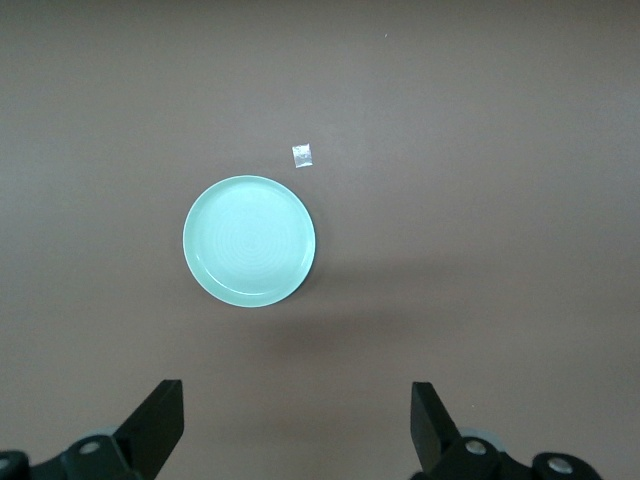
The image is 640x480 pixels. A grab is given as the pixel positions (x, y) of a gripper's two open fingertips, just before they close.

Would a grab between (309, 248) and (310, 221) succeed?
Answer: No

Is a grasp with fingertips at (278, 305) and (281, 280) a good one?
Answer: No

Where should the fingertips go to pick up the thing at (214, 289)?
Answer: [[273, 282], [285, 304]]

